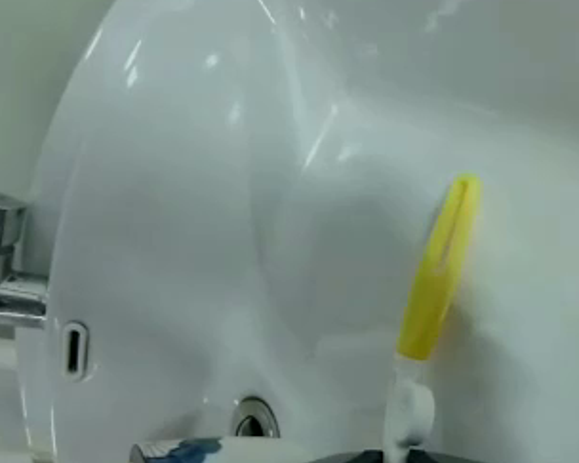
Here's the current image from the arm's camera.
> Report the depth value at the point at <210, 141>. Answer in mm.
195
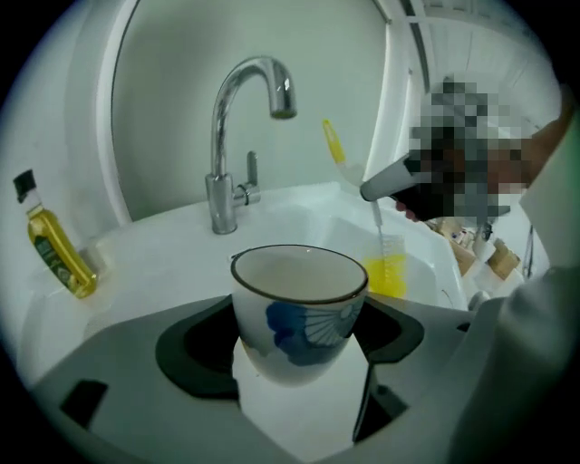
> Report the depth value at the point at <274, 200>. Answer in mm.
368
